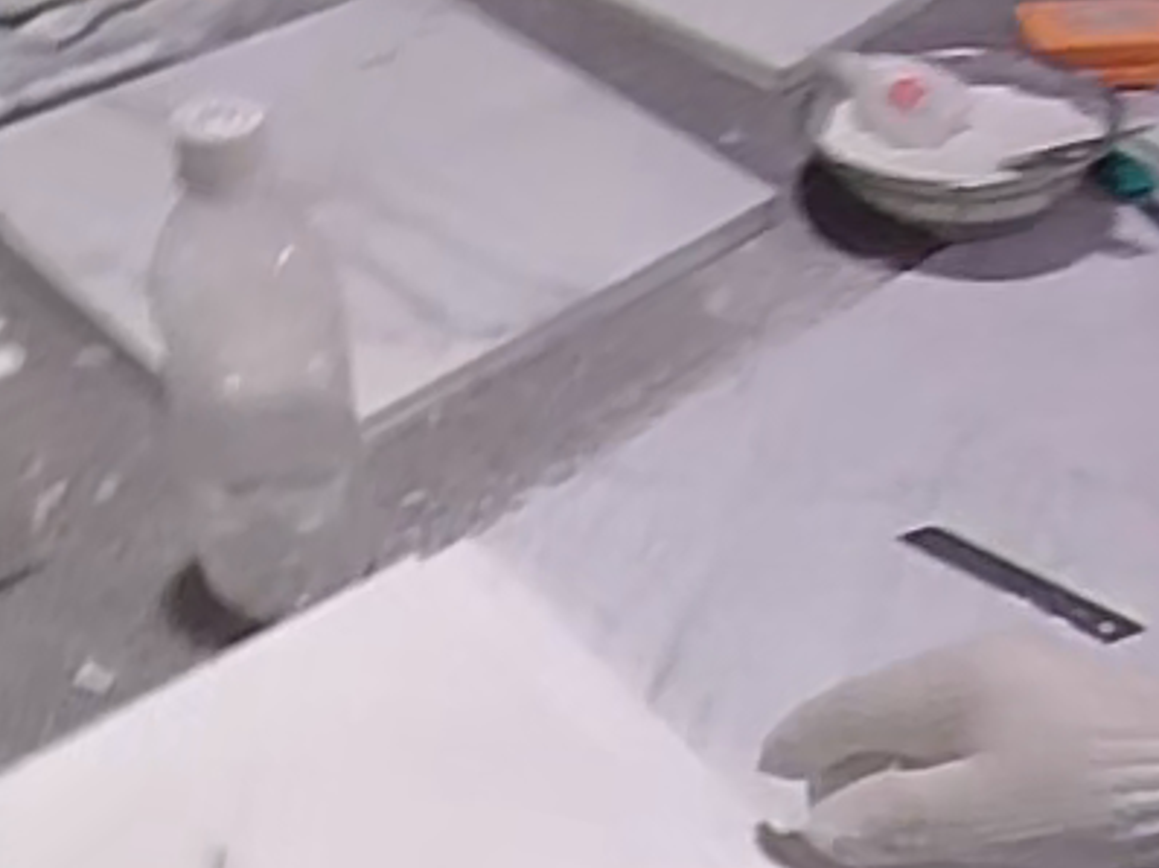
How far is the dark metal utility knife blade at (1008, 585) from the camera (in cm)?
69.3
